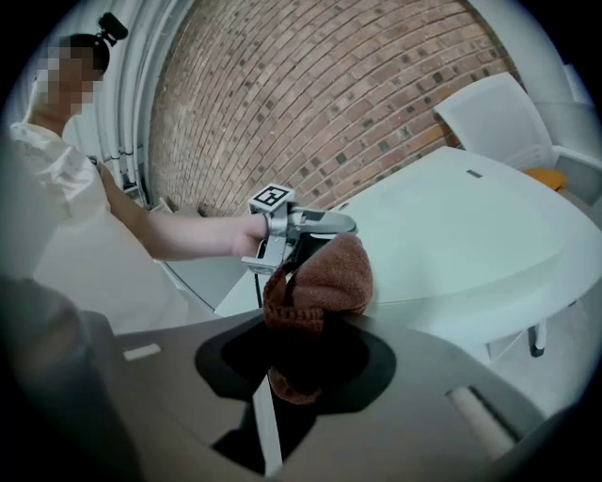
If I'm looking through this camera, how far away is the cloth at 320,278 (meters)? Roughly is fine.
0.09 m.

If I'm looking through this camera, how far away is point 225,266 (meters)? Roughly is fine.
1.15 m.

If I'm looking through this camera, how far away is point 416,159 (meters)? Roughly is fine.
0.44 m.

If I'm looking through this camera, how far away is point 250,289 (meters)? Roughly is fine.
0.58 m.

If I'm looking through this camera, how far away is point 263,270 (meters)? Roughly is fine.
0.22 m.

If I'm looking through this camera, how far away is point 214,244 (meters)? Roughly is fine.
0.22 m.

